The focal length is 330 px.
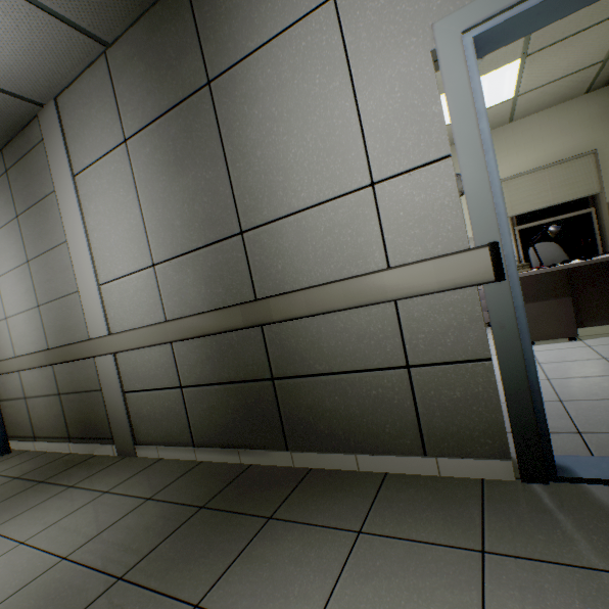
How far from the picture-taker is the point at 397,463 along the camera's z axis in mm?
1827

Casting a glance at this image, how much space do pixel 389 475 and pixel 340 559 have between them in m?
0.61

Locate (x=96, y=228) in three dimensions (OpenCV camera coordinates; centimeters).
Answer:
(-184, -67, 296)

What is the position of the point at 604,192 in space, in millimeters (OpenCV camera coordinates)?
(4655, -1732, 4986)

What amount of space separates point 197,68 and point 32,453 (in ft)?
14.7

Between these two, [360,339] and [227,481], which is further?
[227,481]

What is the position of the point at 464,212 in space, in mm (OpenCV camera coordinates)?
(2936, -1690, 5952)

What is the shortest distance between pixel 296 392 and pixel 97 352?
6.89 feet

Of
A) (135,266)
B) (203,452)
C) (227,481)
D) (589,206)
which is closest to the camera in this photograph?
(227,481)

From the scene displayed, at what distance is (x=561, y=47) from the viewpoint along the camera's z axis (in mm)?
3703

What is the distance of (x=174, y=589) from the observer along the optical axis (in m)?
1.36

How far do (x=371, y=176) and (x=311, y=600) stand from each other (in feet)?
6.18

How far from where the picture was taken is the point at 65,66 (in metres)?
2.69

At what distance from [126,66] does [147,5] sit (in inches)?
17.3

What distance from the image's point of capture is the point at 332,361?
1.98m

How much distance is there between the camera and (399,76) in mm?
1637

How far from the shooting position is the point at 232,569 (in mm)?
1398

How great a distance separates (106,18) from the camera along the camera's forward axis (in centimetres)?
236

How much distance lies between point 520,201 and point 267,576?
6326 millimetres

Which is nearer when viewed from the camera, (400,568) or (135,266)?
(400,568)

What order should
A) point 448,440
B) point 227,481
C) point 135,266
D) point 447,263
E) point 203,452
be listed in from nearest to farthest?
point 447,263 → point 448,440 → point 227,481 → point 203,452 → point 135,266

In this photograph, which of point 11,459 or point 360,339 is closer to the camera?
point 360,339

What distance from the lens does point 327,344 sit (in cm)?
198
